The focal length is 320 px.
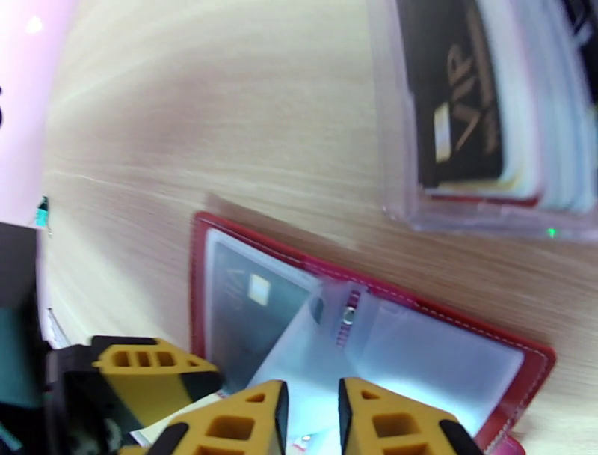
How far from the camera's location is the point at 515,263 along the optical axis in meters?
0.082

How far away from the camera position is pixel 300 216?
119 millimetres

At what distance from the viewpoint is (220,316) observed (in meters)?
0.143

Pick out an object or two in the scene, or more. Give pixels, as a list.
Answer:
- clear stand [395,150]

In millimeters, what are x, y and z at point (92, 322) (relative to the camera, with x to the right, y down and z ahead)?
(-238, 96, 270)

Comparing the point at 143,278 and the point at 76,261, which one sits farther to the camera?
the point at 76,261

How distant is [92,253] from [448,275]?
0.284 meters

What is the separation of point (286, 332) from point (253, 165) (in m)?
0.068

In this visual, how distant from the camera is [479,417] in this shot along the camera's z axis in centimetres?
8.6

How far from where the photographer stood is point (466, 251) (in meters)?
0.090

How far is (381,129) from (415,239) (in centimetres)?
3.8

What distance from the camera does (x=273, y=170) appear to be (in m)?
0.122

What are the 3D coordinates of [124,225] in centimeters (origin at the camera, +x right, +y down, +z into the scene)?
(-13.0, -0.6, 19.2)

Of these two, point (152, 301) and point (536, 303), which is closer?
point (536, 303)

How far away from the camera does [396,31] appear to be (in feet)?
0.289

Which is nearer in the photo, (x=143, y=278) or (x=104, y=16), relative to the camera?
(x=143, y=278)

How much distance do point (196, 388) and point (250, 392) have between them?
8.2cm

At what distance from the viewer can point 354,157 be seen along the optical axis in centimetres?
10.5
